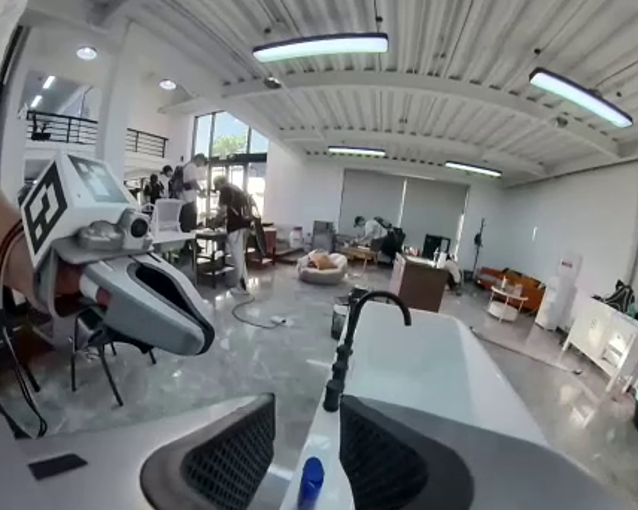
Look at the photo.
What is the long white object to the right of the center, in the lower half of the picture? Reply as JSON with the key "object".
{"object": "bathtub"}
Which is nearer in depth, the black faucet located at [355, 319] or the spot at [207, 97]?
the black faucet located at [355, 319]
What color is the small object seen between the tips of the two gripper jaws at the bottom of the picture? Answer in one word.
Blue
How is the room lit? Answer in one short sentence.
The room is brightly lit by ceiling lights and daylight from tall windows.
